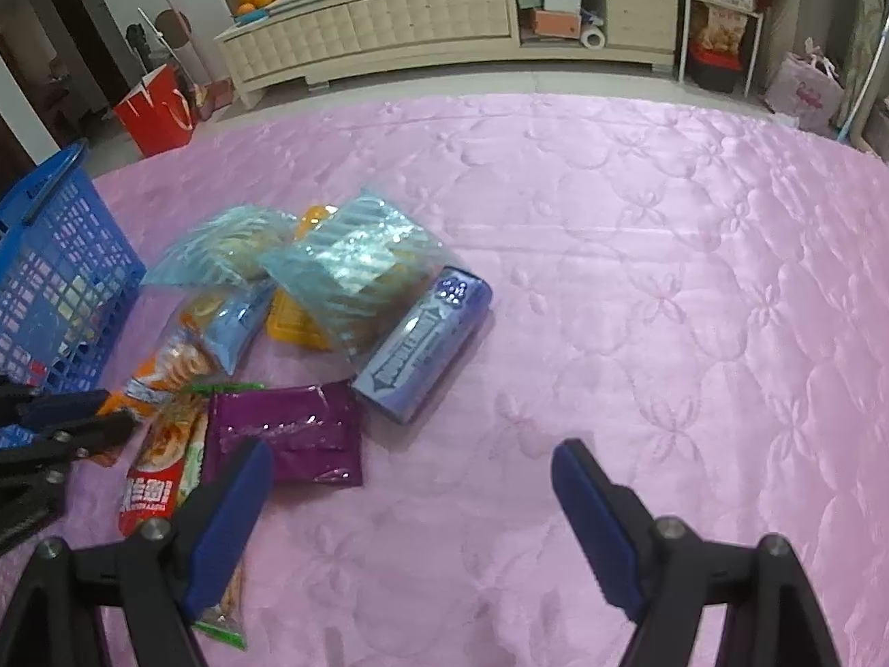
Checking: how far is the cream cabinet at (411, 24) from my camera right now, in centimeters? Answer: The camera is 116 centimeters from the cream cabinet at (411, 24).
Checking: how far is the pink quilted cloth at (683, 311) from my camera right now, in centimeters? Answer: The camera is 18 centimeters from the pink quilted cloth at (683, 311).
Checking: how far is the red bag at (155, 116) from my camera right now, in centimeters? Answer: The camera is 125 centimeters from the red bag at (155, 116).
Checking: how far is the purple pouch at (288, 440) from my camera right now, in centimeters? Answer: The camera is 18 centimeters from the purple pouch at (288, 440).
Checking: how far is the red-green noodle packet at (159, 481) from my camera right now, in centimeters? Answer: The camera is 18 centimeters from the red-green noodle packet at (159, 481).
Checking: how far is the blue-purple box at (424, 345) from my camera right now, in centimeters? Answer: The camera is 19 centimeters from the blue-purple box at (424, 345).
